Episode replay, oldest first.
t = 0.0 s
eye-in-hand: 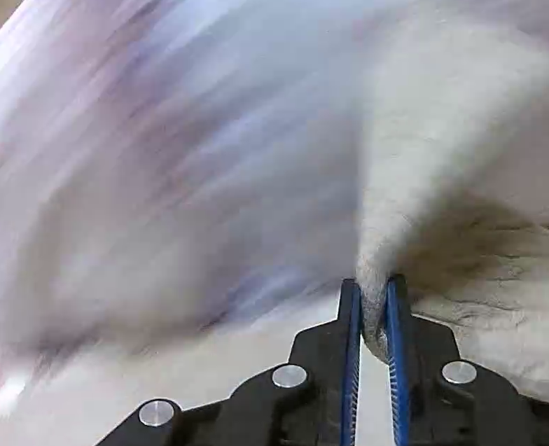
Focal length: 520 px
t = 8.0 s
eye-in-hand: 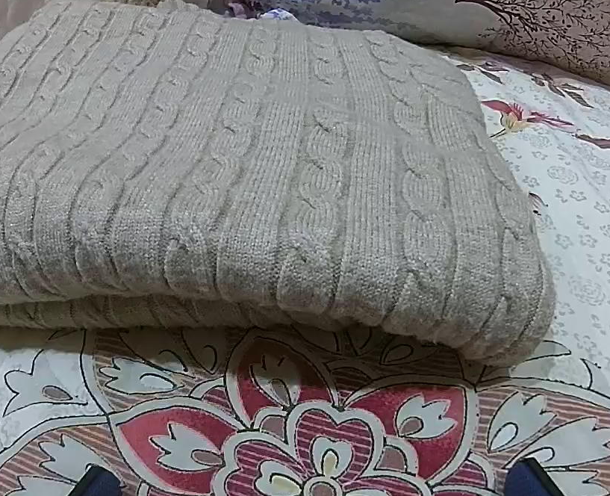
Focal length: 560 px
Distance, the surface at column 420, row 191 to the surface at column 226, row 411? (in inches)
3.4
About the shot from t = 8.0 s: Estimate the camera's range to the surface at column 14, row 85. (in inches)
7.7
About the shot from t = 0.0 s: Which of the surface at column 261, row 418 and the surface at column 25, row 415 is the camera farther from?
surface at column 25, row 415
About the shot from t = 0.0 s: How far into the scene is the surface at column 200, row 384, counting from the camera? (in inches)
15.9
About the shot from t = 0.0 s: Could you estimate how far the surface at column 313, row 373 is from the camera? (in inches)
3.2
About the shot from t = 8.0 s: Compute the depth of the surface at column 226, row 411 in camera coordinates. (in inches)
5.6
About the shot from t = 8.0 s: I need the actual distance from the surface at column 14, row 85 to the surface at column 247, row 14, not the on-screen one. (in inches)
7.9
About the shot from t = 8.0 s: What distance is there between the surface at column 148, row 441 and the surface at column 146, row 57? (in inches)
6.4
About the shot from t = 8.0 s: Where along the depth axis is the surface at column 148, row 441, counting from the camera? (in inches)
5.4
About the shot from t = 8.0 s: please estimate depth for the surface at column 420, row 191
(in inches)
6.3
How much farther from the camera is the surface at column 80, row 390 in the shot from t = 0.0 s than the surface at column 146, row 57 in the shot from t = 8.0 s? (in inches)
10.8
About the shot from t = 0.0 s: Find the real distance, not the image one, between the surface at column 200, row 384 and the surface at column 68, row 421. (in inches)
7.1
